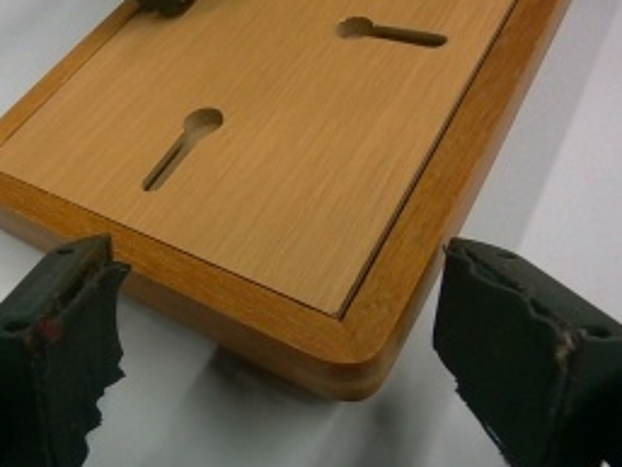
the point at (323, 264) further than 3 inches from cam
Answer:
Yep
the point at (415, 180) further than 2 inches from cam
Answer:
Yep
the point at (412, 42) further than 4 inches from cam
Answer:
Yep
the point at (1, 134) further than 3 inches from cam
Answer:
Yep
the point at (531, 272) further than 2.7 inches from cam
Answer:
Yep
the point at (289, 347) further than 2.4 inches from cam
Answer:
Yep
